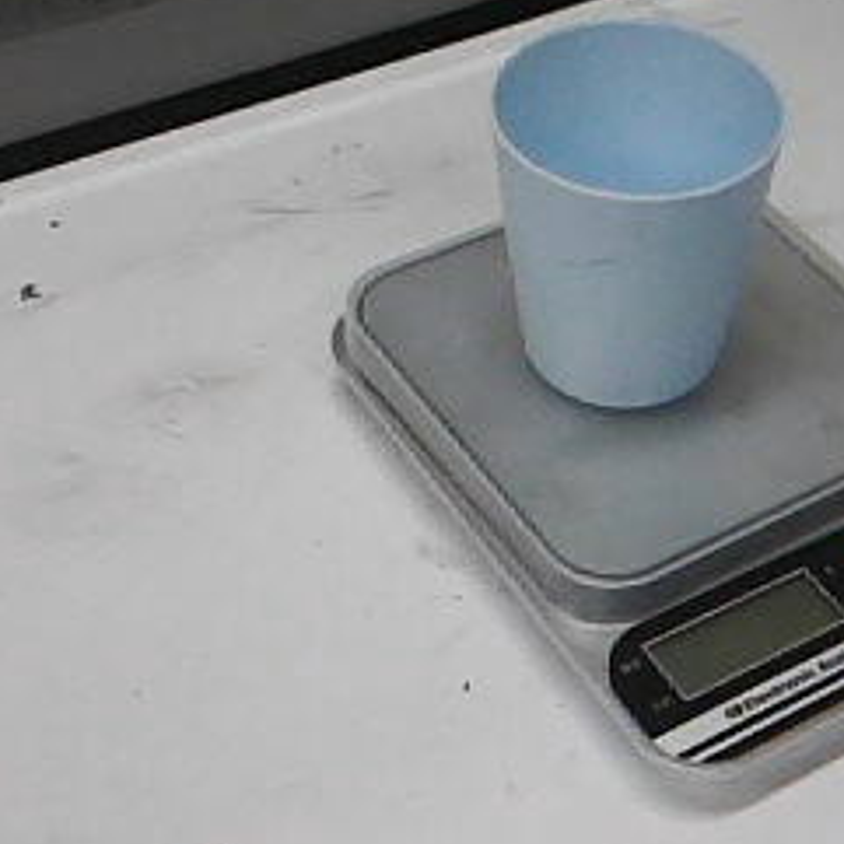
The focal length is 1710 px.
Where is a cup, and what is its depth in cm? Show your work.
Location: (639, 131)
Opposite edges: (639, 22), (639, 407)
Size in pixels = 407 - 22 = 385 px
Physical size ~ 10.1 cm
Depth = focal length * physical size / size in pixels = 1710 * 10.1 / 385 = 44.9 cm
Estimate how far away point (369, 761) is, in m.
0.444
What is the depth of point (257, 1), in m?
0.608
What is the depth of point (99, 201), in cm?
59.0
